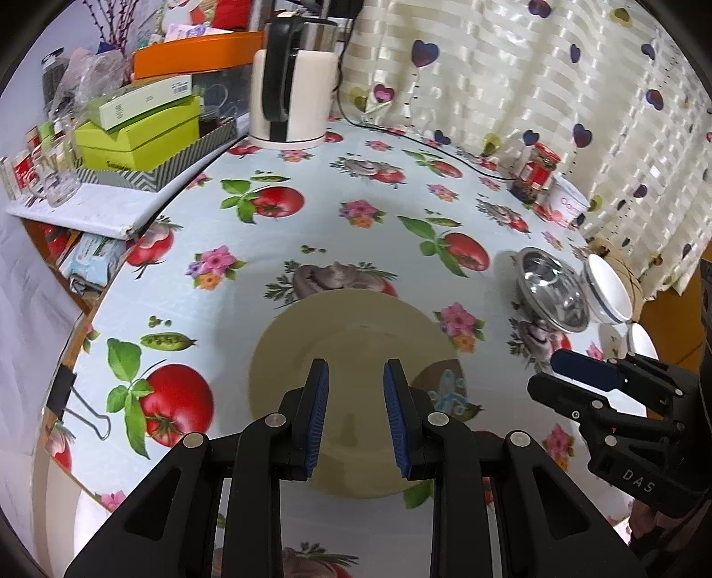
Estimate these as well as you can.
Question: Where along the depth axis is the point at [206, 115], counting from the camera in cm?
Answer: 35 centimeters.

Question: The point at [317, 225]: more than 40 centimeters from the lens or not? Yes or no?
Answer: No.

Question: Work out how much farther the point at [253, 254] lies from the camera than the point at [340, 403] does. I need it in cm.
Answer: 7 centimeters.

Question: which of the point at [467, 266] and the point at [335, 313] does the camera see from farther away
Answer: The point at [467, 266].

Question: Depth reading at the point at [503, 269] in cm?
Answer: 32 centimeters.

Question: How far is it from the point at [467, 266] over to the point at [253, 254] in cm?
Answer: 24 centimeters.

Question: Distance of the point at [340, 403] relative to the point at [206, 115] in cm?
Answer: 50 centimeters.

